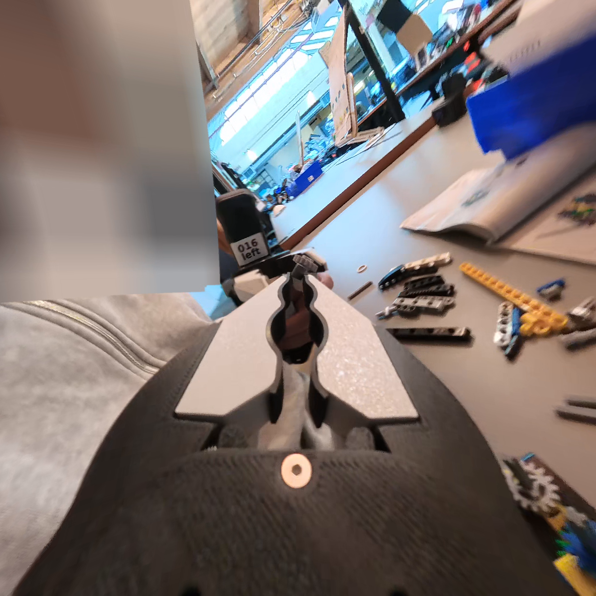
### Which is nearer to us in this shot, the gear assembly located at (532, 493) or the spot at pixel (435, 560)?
the spot at pixel (435, 560)

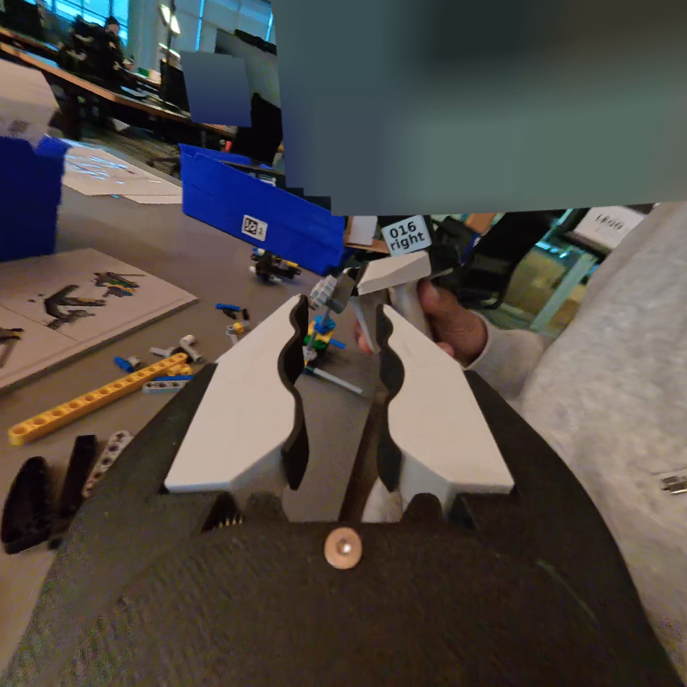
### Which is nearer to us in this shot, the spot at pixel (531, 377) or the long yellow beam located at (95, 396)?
the long yellow beam located at (95, 396)

